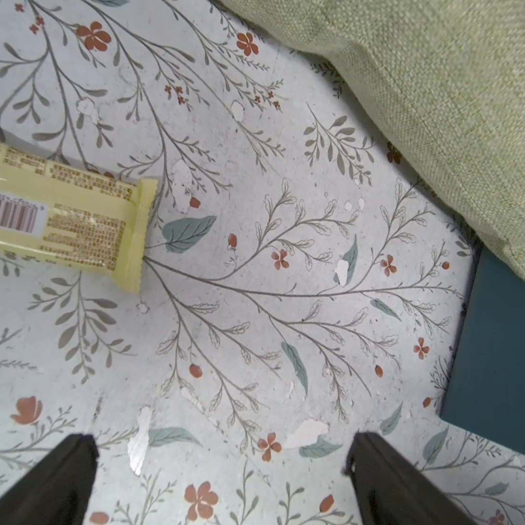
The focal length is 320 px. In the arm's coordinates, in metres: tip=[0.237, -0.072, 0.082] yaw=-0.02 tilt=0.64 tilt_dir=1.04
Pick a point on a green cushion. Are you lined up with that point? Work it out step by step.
Green cushion: at (489, 79)
Where the gripper would land if lowered straight down: (183, 385)
Offset right in the picture ≈ 0.110 m
Offset up in the picture ≈ 0.127 m
Picture right, in the arm's axes = (cos(yaw), sin(yaw)) = (cos(-0.02), sin(-0.02)) = (1.000, -0.020)
Picture up, in the arm's axes = (-sin(yaw), cos(yaw)) = (0.020, 1.000)
Move = offset right × picture right + offset up × picture up = 0.110 × (1.000, -0.020) + 0.127 × (0.020, 1.000) = (0.113, 0.125) m
Goal = tip + move = (0.237, -0.072) + (0.113, 0.125) = (0.350, 0.053) m
Length of the move = √(0.113² + 0.125²) = 0.169 m
Lined up (within 0.02 m)? 0.169 ≥ 0.02, so no
